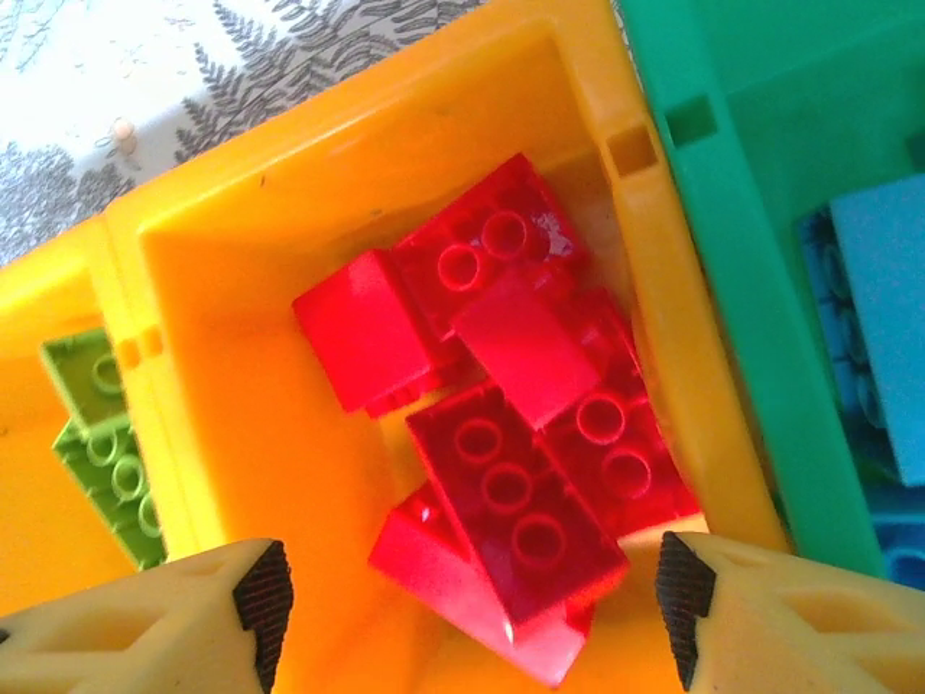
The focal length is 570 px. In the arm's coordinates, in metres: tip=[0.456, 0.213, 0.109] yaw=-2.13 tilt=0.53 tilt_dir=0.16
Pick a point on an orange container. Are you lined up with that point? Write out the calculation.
Orange container: pixel (200, 259)
Spot straight below the gripper: (552, 471)
Offset right in the image ≈ -0.079 m
Offset up in the image ≈ 0.056 m
Image right, in the arm's axes = (cos(yaw), sin(yaw)) = (cos(-2.13), sin(-2.13)) = (-0.531, -0.848)
Image up, in the arm's axes = (-sin(yaw), cos(yaw)) = (0.848, -0.531)
Move = offset right × image right + offset up × image up = -0.079 × (-0.531, -0.848) + 0.056 × (0.848, -0.531) = (0.089, 0.037) m
Goal = tip + move = (0.456, 0.213) + (0.089, 0.037) = (0.545, 0.250) m
Distance to move = √(0.089² + 0.037²) = 0.096 m
Lined up (within 0.02 m)? 0.096 ≥ 0.02, so no
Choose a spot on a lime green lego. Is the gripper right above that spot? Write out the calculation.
Lime green lego: pixel (81, 367)
Spot straight below the gripper: (552, 471)
Offset right in the image ≈ -0.140 m
Offset up in the image ≈ 0.028 m
Image right, in the arm's axes = (cos(yaw), sin(yaw)) = (cos(-2.13), sin(-2.13)) = (-0.531, -0.848)
Image up, in the arm's axes = (-sin(yaw), cos(yaw)) = (0.848, -0.531)
Move = offset right × image right + offset up × image up = -0.140 × (-0.531, -0.848) + 0.028 × (0.848, -0.531) = (0.098, 0.104) m
Goal = tip + move = (0.456, 0.213) + (0.098, 0.104) = (0.554, 0.317) m
Distance to move = √(0.098² + 0.104²) = 0.143 m
Lined up (within 0.02 m)? 0.143 ≥ 0.02, so no
